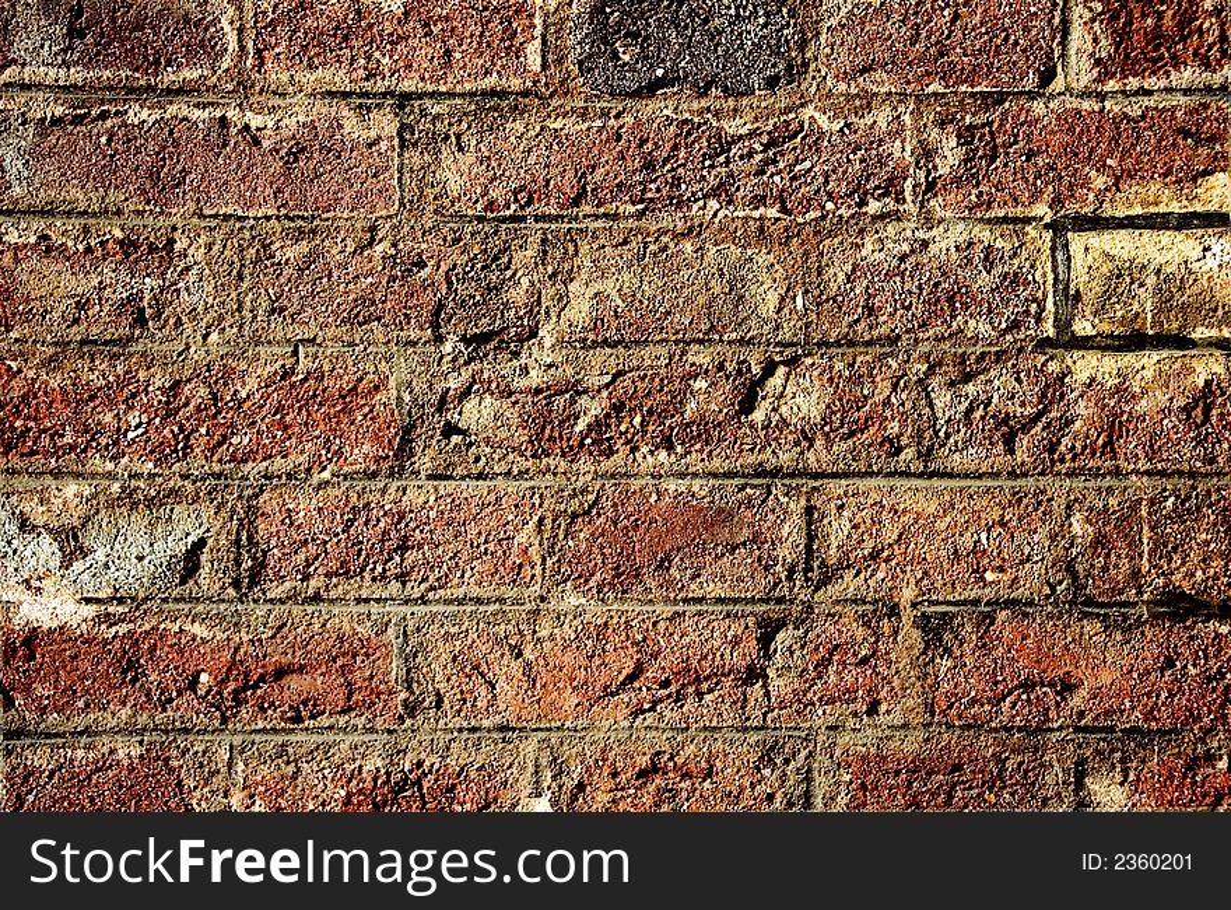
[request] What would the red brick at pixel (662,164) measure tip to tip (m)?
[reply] 0.215
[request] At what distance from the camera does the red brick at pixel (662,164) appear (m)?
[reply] 0.631
